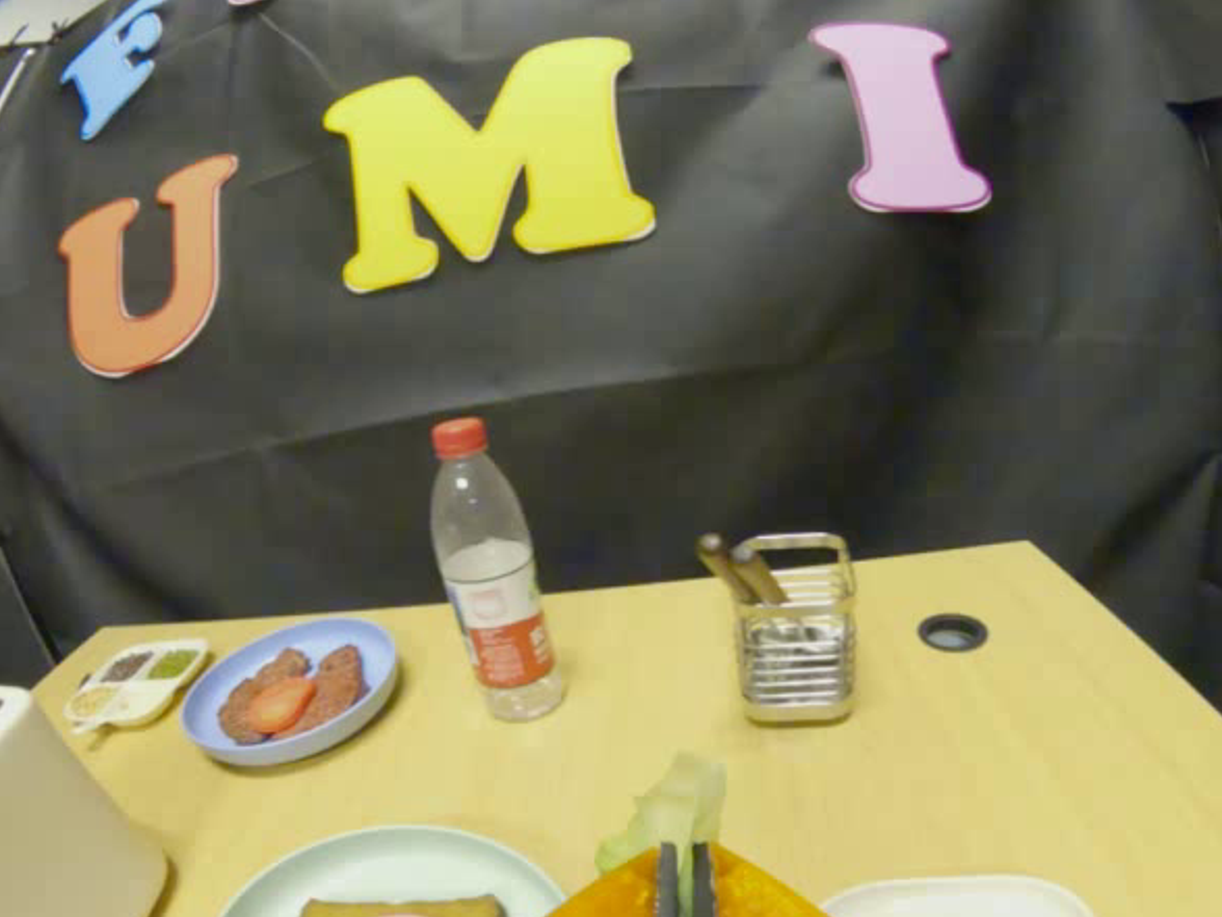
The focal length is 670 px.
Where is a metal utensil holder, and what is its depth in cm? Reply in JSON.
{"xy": [790, 637], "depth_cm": 43.7}
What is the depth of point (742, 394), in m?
0.721
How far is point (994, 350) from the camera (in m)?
0.717
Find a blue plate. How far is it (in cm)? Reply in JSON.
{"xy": [321, 637], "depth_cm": 55.1}
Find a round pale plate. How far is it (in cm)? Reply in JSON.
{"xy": [385, 861], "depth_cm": 29.8}
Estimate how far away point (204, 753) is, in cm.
40.0
